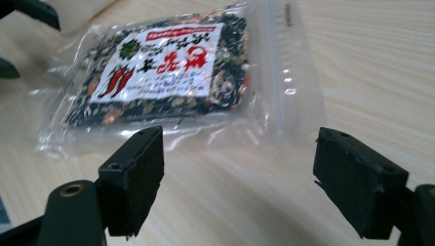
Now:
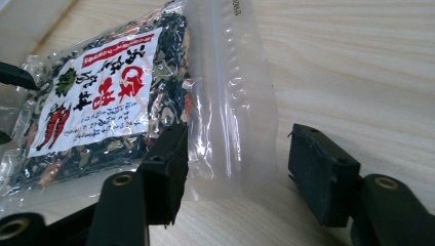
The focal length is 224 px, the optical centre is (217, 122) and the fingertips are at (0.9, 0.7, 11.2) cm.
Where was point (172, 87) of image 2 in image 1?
[232, 67]
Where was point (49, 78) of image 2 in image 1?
[111, 44]
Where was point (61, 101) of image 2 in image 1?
[124, 63]
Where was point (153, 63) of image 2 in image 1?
[216, 47]
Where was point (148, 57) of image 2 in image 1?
[212, 42]
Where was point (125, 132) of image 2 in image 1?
[189, 93]
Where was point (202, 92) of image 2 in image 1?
[258, 74]
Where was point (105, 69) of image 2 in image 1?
[170, 45]
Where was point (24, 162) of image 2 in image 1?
[84, 105]
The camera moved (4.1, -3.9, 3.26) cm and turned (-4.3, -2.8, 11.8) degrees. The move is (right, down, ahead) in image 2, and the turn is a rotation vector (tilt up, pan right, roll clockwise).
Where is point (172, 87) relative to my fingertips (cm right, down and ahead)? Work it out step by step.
Same point in image 1: (232, 67)
Lens distortion: small
Without the rotation = (232, 67) rotated by (4.3, 2.8, -11.8) degrees = (230, 46)
Parallax in x = 230 − 172 = 58 px
Pixels from centre = 230 − 217 = 13 px
Depth = (focal length × move right − pixels from centre × move ahead) ÷ parallax = (224 × 4.1 − 13 × 3.26) ÷ 58 = (918.4 − 42.38) ÷ 58 = 876.02 ÷ 58 = 15.1 cm
Right of the camera = (x − centre x) × depth ÷ focal length = (172 − 217) × 15.1 ÷ 224 = -3.0 cm
Down from the camera = (y − centre y) × depth ÷ focal length = (87 − 122) × 15.1 ÷ 224 = -2.4 cm
From the fingertips = (right, down, depth) − fingertips = (-3.0, -2.4, 15.1) − (0.9, 0.7, 11.2) = (-3.9, -3.1, 3.9) cm
Would the fingertips close on that exact spot? no
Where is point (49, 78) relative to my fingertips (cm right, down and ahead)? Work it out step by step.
Same point in image 1: (111, 44)
Lens distortion: small
Without the rotation = (111, 44) rotated by (4.3, 2.8, -11.8) degrees = (106, 49)
Parallax in x = 106 − 49 = 57 px
Pixels from centre = 106 − 217 = -111 px
Depth = (focal length × move right − pixels from centre × move ahead) ÷ parallax = (224 × 4.1 − (-111) × 3.26) ÷ 57 = (918.4 − (-361.86)) ÷ 57 = 1280.26 ÷ 57 = 22.5 cm
Right of the camera = (x − centre x) × depth ÷ focal length = (49 − 217) × 22.5 ÷ 224 = -16.9 cm
Down from the camera = (y − centre y) × depth ÷ focal length = (78 − 122) × 22.5 ÷ 224 = -4.4 cm
From the fingertips = (right, down, depth) − fingertips = (-16.9, -4.4, 22.5) − (0.9, 0.7, 11.2) = (-17.8, -5.1, 11.3) cm
Would the fingertips close on that exact spot? no
